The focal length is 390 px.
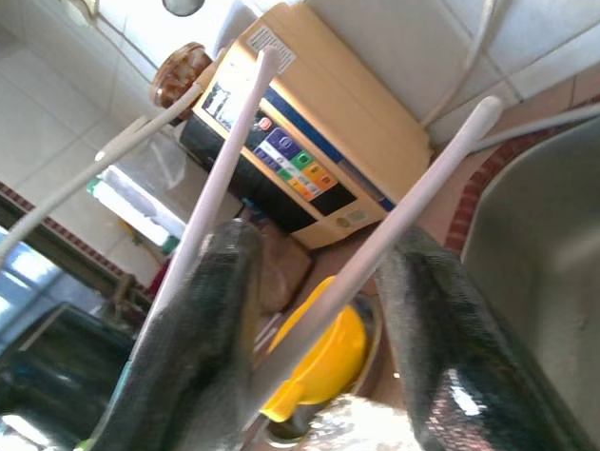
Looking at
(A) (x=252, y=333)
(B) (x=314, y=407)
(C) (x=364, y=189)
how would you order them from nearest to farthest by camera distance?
(A) (x=252, y=333)
(B) (x=314, y=407)
(C) (x=364, y=189)

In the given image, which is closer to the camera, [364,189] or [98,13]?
[364,189]

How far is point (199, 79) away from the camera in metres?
0.508

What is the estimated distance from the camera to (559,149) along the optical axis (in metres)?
0.380

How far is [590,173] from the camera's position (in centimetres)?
37.9

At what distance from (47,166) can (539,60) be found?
989 millimetres

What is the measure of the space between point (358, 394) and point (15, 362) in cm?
38.0

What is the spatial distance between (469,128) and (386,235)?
1.67 inches

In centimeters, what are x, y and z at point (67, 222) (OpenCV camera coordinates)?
(-55.4, -0.8, 89.4)

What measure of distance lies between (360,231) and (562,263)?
24.5 centimetres

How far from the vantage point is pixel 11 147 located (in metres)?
0.870

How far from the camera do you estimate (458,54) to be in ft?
1.464

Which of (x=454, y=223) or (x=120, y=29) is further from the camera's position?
(x=120, y=29)

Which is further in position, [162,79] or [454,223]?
[162,79]

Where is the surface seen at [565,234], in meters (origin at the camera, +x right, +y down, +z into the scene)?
(0.297, 0.010, 0.421)

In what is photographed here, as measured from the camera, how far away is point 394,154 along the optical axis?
0.456 m

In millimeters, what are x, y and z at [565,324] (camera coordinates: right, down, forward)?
(276, 104, 393)

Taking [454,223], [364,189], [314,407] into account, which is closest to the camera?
[314,407]

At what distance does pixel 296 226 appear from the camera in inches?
22.84

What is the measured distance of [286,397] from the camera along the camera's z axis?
12.53 inches

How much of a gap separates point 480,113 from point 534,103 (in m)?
0.407

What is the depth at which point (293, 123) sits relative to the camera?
425 millimetres

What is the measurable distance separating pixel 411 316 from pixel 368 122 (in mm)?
408
